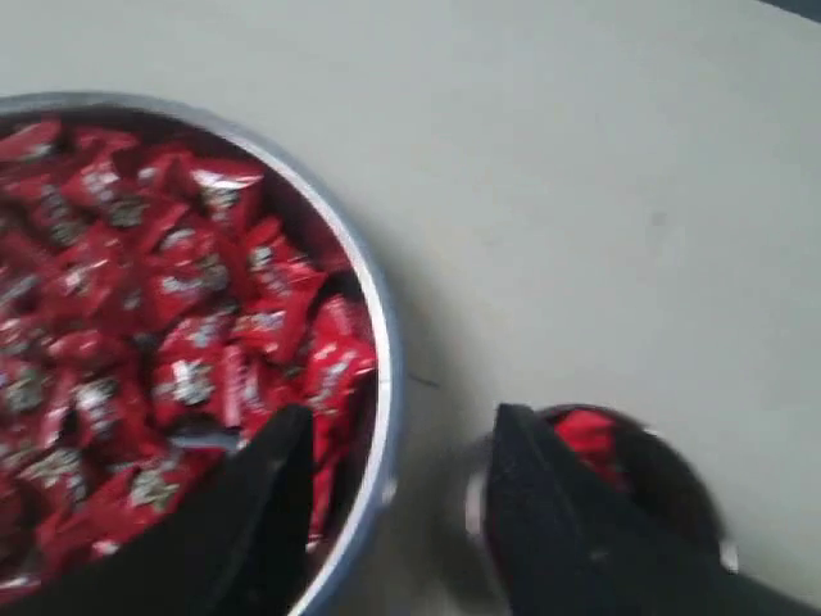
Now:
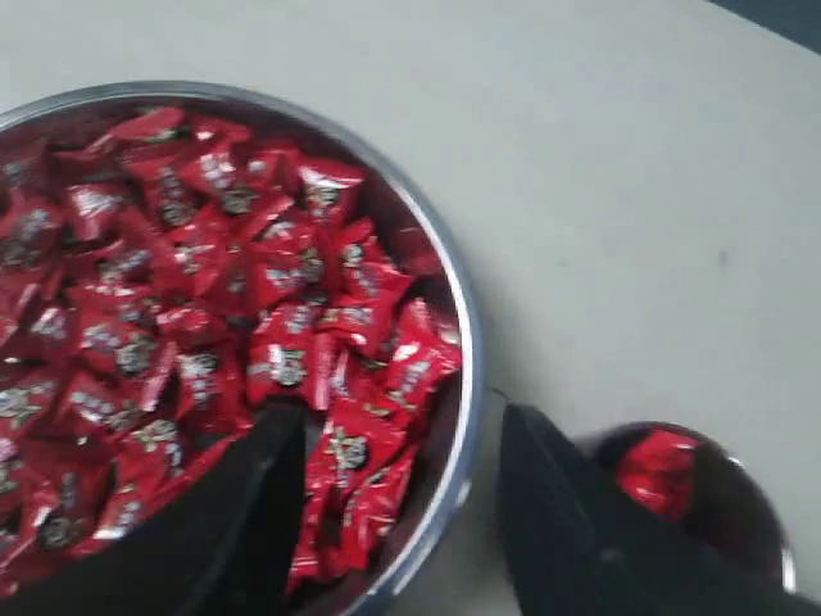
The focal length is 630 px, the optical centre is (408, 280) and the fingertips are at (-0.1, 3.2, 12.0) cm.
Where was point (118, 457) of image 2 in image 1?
[12, 496]
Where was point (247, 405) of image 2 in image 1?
[155, 428]
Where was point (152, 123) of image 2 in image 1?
[27, 140]
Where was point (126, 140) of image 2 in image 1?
[2, 161]
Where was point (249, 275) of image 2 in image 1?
[145, 290]
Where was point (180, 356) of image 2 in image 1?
[76, 385]
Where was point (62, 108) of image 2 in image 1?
out of view
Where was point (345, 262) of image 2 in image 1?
[252, 266]
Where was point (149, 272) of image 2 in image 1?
[37, 299]
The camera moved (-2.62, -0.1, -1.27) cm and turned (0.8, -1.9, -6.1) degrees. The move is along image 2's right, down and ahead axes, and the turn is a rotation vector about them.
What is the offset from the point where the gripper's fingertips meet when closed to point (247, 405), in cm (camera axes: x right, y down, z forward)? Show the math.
Match in image 1: (155, 428)
Lens distortion: small
Corrected for the turn = (155, 428) rotated by (-0.8, 1.9, 6.1) degrees = (164, 409)
Parallax in x = 164 - 247 = -83 px
Pixels from centre = 164 - 408 = -244 px
Depth = (focal length * move right - pixels from centre * move ahead) / parallax = (630 * (-2.62) - (-244) * (-1.27)) / (-83) = (-1650.6 - 309.88) / (-83) = -1960.48 / (-83) = 23.6 cm
Right of the camera = (x - centre x) * depth / focal length = (247 - 408) * 23.6 / 630 = -6.0 cm
Down from the camera = (y - centre y) * depth / focal length = (405 - 280) * 23.6 / 630 = 4.7 cm
Offset = (right, down, depth) - fingertips = (-6.0, 4.7, 23.6) - (-0.1, 3.2, 12.0) = (-5.9, 1.5, 11.6) cm
Between the fingers? no
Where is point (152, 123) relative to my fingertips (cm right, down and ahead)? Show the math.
Match in image 1: (27, 140)
Lens distortion: small
Corrected for the turn = (27, 140) rotated by (-0.8, 1.9, 6.1) degrees = (72, 114)
Parallax in x = 72 - 152 = -80 px
Pixels from centre = 72 - 408 = -336 px
Depth = (focal length * move right - pixels from centre * move ahead) / parallax = (630 * (-2.62) - (-336) * (-1.27)) / (-80) = (-1650.6 - 426.72) / (-80) = -2077.32 / (-80) = 26.0 cm
Right of the camera = (x - centre x) * depth / focal length = (152 - 408) * 26.0 / 630 = -10.6 cm
Down from the camera = (y - centre y) * depth / focal length = (123 - 280) * 26.0 / 630 = -6.5 cm
Offset = (right, down, depth) - fingertips = (-10.6, -6.5, 26.0) - (-0.1, 3.2, 12.0) = (-10.5, -9.7, 14.0) cm
Between the fingers? no
